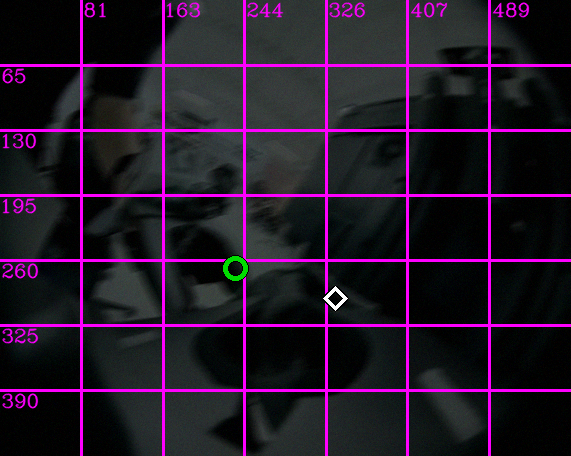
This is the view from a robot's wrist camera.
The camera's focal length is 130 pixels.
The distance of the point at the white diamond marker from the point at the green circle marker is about 10.2 cm.
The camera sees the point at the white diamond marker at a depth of 9.2 cm.
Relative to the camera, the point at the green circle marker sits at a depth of 13.5 cm.
